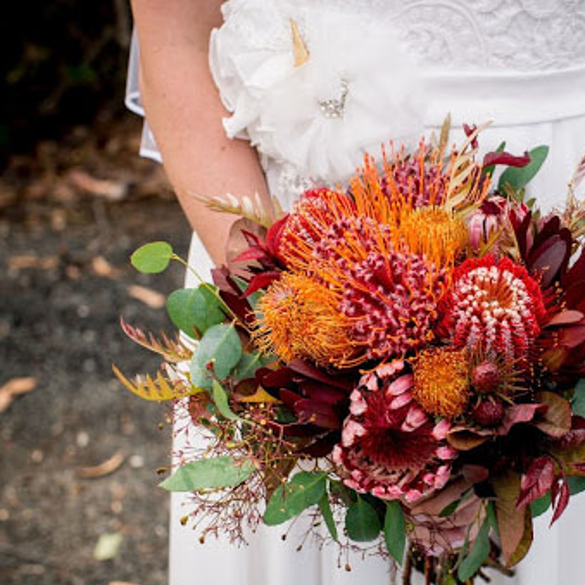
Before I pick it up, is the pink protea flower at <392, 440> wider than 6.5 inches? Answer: no
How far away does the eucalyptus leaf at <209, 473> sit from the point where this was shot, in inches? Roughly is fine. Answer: The camera is 43 inches from the eucalyptus leaf at <209, 473>.
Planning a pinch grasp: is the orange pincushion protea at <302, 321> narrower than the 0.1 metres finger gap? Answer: yes
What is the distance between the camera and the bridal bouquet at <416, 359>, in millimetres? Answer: It's roughly 1030 millimetres from the lens.
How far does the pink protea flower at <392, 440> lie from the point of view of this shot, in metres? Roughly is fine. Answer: I'd estimate 1.03 metres.
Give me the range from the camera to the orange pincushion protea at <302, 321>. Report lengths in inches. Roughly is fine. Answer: 41 inches or so.
